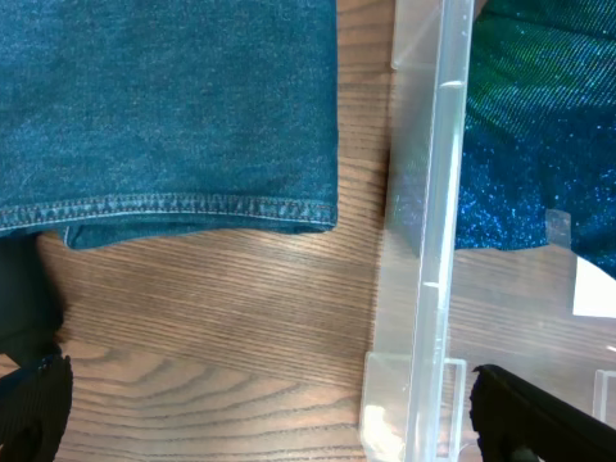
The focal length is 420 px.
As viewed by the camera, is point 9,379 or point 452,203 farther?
point 452,203

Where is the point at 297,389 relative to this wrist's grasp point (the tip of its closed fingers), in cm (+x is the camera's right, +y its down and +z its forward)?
(0.2, 7.8, 19.9)

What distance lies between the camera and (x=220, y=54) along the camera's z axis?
9.16 inches

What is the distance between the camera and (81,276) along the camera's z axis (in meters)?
0.275

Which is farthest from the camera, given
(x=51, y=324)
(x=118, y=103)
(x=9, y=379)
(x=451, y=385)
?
(x=451, y=385)

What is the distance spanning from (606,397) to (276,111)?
31.4cm

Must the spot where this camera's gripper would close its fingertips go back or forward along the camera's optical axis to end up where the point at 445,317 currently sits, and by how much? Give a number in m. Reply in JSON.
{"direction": "forward", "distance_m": 0.073}

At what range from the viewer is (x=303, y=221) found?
0.233m

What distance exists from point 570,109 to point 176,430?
362 mm

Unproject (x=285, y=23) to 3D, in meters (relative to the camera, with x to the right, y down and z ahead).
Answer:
(-0.013, -0.119, 0.238)

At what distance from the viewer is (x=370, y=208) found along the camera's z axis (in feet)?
0.990

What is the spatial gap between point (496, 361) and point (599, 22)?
0.251 metres

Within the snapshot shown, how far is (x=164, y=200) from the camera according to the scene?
23.9 centimetres

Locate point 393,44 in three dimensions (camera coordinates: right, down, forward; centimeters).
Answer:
(6.1, -13.4, 30.5)

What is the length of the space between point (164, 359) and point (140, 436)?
56mm

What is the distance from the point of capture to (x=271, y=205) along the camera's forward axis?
234 mm

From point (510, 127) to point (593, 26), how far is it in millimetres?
89

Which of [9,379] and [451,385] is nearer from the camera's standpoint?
[9,379]

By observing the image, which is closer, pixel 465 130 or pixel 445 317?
pixel 445 317

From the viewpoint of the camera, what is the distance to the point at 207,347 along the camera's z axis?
285 mm

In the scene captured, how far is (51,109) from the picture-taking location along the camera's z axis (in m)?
0.220

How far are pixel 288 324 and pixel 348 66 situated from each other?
188 mm

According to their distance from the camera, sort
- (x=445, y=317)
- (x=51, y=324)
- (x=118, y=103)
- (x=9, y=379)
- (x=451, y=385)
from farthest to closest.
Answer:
(x=451, y=385) > (x=51, y=324) > (x=118, y=103) > (x=445, y=317) > (x=9, y=379)

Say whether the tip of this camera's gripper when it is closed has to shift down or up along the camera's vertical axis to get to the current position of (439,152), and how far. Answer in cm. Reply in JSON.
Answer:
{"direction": "up", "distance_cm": 6.5}

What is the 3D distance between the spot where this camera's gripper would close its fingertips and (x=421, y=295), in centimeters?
9.6

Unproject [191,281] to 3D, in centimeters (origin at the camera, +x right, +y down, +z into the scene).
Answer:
(-8.1, 3.5, 28.5)

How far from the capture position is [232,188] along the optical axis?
0.794 ft
